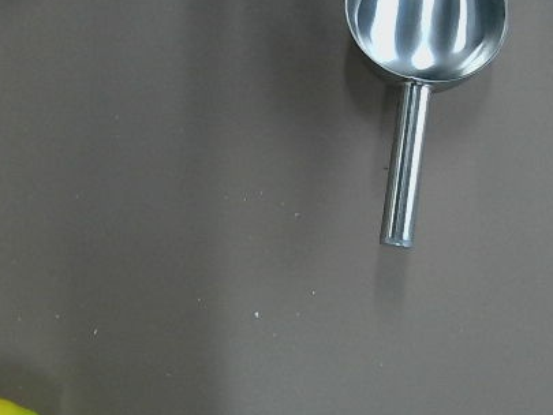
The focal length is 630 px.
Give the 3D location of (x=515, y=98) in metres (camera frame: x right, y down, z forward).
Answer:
(0.154, -0.070, 0.393)

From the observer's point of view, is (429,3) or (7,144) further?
(7,144)

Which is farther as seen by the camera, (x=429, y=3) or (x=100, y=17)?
(x=100, y=17)

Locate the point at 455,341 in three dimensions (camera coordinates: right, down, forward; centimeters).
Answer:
(11.2, 8.4, 39.2)

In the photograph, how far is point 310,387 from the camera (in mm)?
395

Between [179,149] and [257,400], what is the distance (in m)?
0.161

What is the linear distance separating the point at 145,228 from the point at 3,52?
14.1cm

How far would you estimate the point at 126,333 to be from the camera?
400 millimetres

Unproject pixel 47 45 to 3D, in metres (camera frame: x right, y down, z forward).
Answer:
(-0.143, -0.102, 0.405)

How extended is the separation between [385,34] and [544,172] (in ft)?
0.446

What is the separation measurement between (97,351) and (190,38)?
200mm

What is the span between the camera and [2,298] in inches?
15.87

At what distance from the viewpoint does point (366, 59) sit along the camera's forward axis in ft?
1.193

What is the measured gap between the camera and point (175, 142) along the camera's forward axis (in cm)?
40.1

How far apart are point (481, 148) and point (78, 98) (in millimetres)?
256

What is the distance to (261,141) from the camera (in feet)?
1.309

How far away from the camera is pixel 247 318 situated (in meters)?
0.397

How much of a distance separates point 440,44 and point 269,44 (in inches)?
4.24

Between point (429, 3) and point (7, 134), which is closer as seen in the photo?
point (429, 3)

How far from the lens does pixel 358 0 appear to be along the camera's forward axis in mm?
362

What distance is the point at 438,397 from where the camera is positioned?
0.391 m
